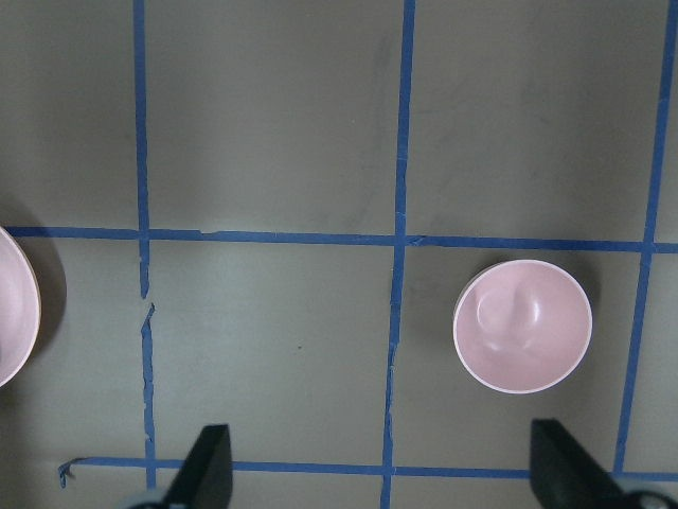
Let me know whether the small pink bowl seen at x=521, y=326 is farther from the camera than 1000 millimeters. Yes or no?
No
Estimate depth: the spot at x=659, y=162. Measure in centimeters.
45.0 centimeters
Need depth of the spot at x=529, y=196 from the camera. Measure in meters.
0.457 meters
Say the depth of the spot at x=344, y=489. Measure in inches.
19.9 inches
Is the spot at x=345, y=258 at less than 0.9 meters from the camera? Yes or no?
Yes
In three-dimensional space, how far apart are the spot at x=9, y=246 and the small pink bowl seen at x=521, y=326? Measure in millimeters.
482 millimeters
